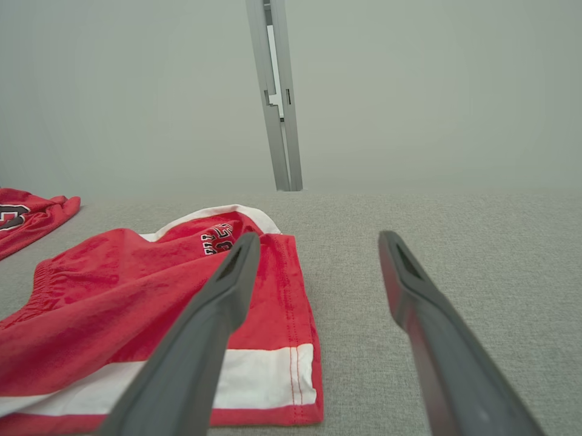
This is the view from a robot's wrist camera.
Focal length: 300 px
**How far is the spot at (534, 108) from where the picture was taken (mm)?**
622 mm

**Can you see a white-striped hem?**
yes

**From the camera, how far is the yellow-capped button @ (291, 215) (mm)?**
There isn't a yellow-capped button in this view.

